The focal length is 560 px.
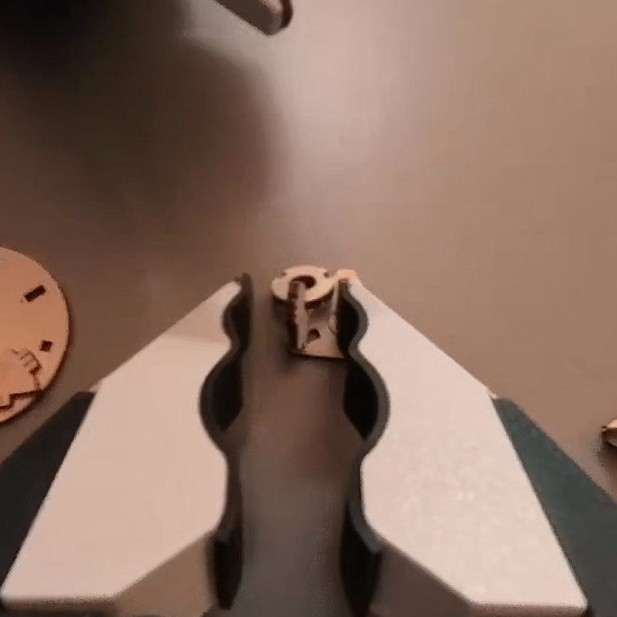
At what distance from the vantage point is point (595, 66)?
0.190 meters

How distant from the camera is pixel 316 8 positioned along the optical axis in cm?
19.5

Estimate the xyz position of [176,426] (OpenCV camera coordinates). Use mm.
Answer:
(-21, 19, 86)

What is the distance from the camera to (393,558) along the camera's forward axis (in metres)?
0.068

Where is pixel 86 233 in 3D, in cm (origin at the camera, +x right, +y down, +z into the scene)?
(-6.7, -2.1, 16.5)

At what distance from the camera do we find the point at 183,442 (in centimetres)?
8.3

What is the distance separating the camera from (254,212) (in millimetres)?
169

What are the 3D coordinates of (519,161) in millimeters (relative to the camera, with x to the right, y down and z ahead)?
(65, -45, 177)

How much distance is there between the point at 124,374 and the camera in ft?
0.317

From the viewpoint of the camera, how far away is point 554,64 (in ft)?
0.622

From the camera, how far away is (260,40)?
0.623ft

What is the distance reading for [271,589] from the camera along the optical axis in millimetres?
135
